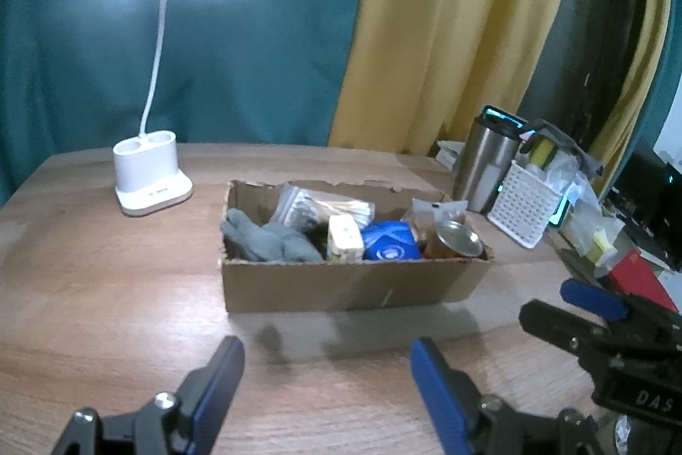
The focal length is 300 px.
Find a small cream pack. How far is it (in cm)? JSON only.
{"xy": [344, 239], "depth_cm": 24.8}
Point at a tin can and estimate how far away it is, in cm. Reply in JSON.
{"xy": [457, 239], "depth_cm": 28.0}
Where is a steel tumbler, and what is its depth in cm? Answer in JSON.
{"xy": [487, 164], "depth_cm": 40.9}
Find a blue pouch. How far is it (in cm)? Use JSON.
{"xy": [391, 243], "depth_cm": 27.6}
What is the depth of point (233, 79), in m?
0.418
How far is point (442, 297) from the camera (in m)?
0.294
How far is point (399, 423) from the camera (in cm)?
20.5
